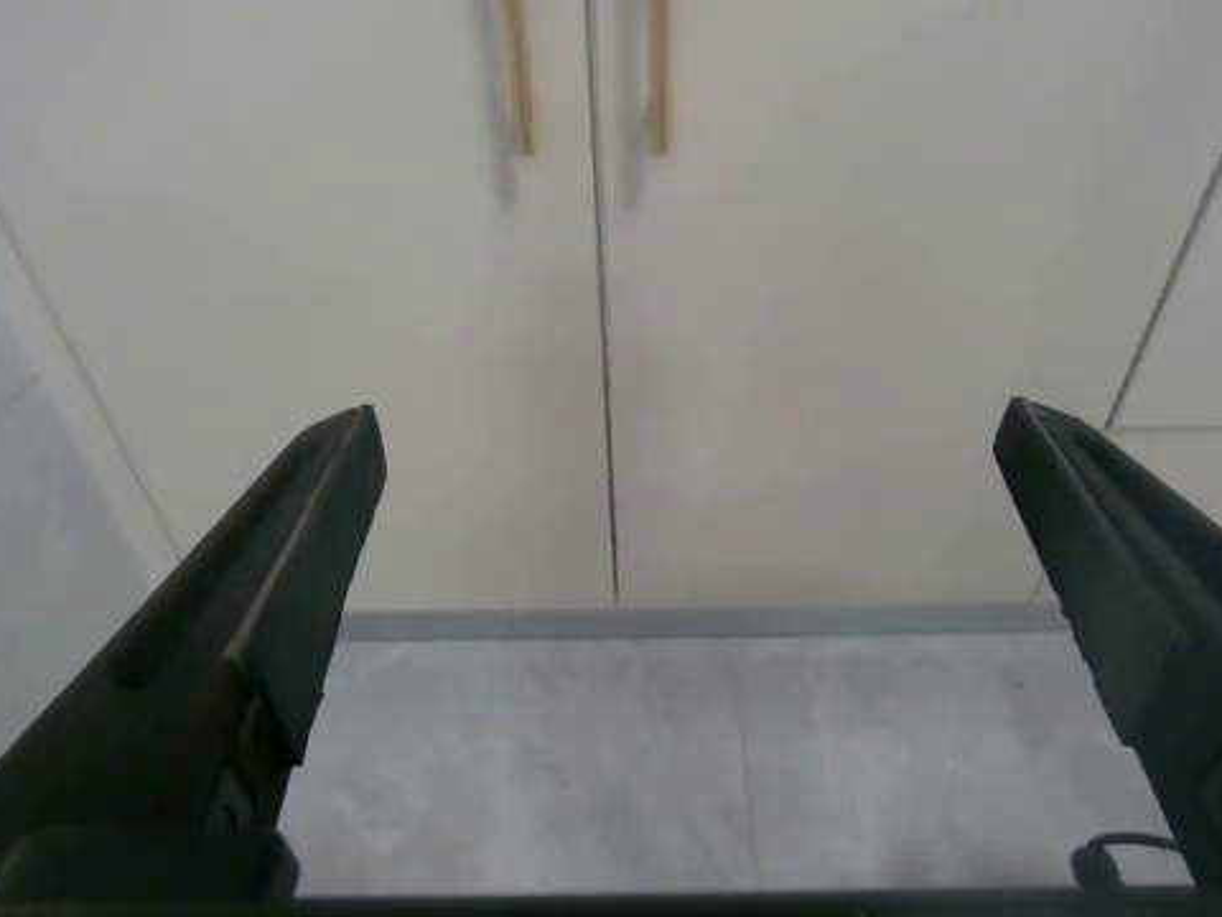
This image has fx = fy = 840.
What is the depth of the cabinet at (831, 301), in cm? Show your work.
Physical size ≈ 39.5 cm
Edges: (609, 301), (1154, 301)
Size in pixels = 1154 − 609 = 545 px
Depth = focal length × physical size ÷ size in pixels = 840 × 39.5 ÷ 545 = 60.9 cm
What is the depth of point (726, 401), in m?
0.65
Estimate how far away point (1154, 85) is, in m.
0.50
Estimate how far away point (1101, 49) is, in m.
0.49
